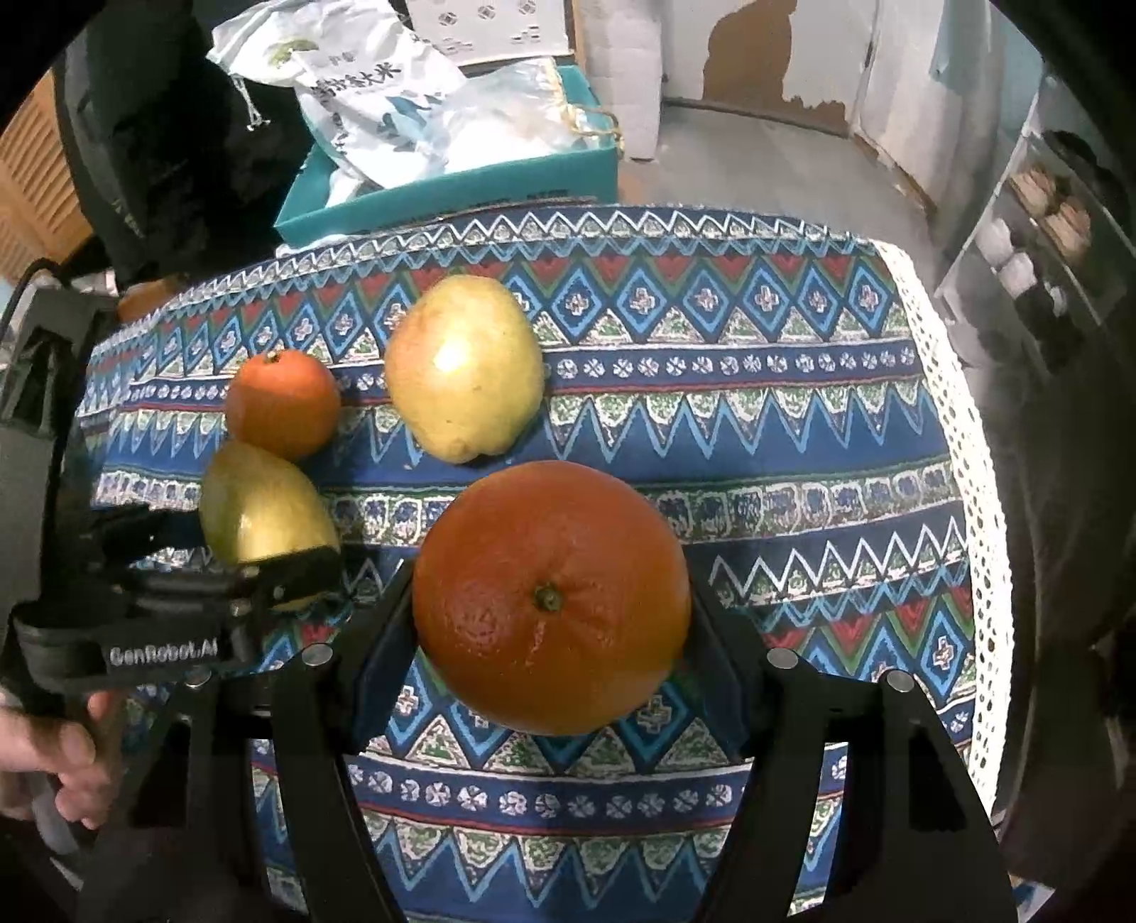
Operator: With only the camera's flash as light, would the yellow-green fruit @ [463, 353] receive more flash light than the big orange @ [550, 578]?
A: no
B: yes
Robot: A: no
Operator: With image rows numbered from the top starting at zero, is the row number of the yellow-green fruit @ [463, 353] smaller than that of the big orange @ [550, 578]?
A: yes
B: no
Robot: A: yes
